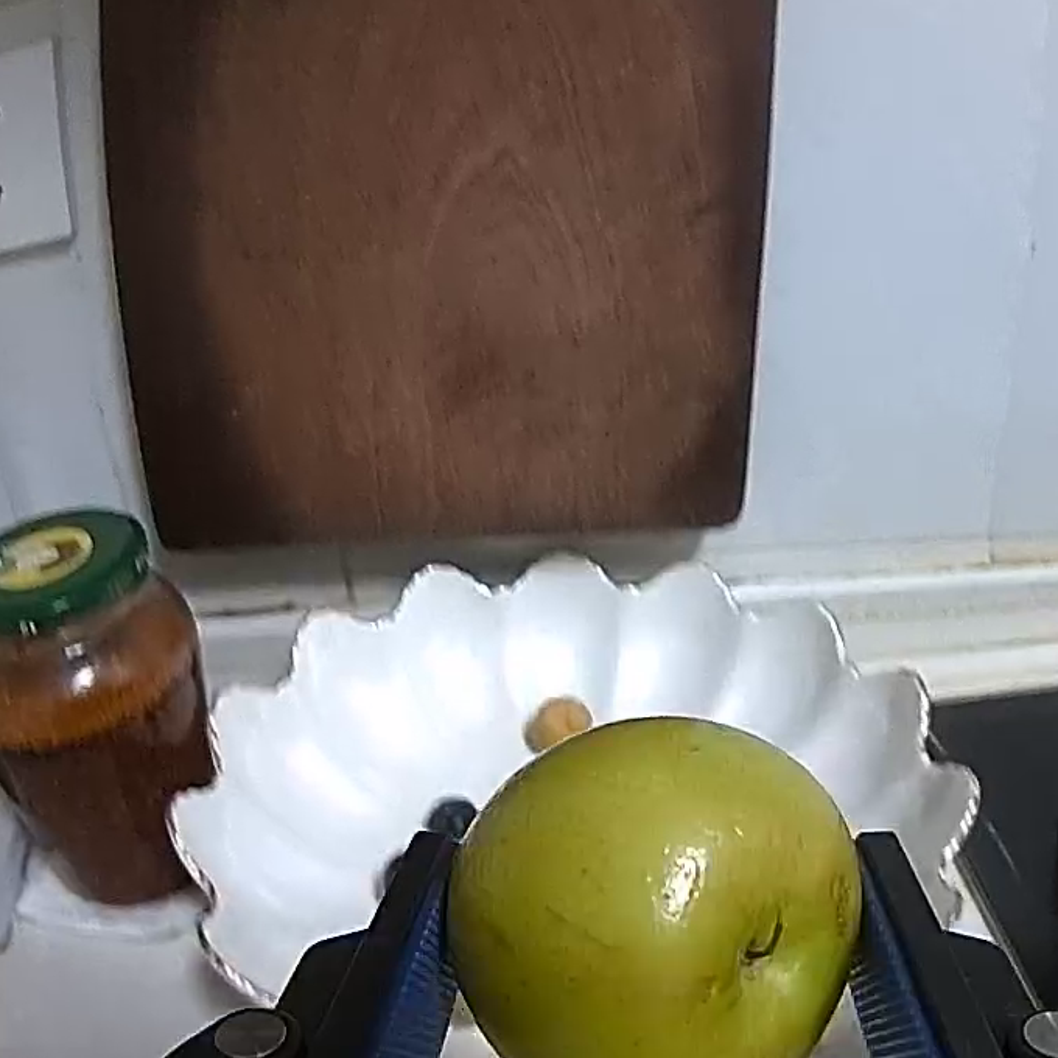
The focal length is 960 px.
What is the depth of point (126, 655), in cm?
30.3
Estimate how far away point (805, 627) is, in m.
0.420
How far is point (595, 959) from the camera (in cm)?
8.6
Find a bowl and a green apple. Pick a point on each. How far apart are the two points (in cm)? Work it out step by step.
Bowl: pixel (399, 714), depth ≈ 41.0 cm
Green apple: pixel (658, 896), depth ≈ 8.8 cm
Difference in the image plane ≈ 11.4 cm
Depth difference = 41.0 - 8.8 = 32.2 cm
Straight-line distance = √(difference in the image plane² + depth difference²) = √(11.4² + 32.2²) = 34.2 cm
